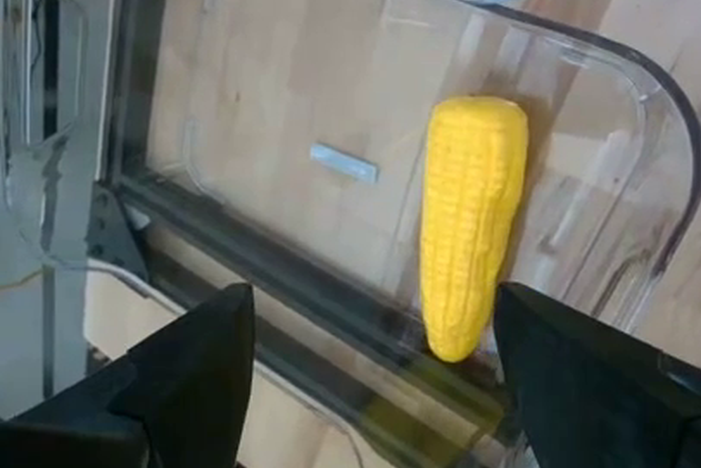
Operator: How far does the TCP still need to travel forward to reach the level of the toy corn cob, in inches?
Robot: 4.8
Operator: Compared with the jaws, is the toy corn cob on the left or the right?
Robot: right
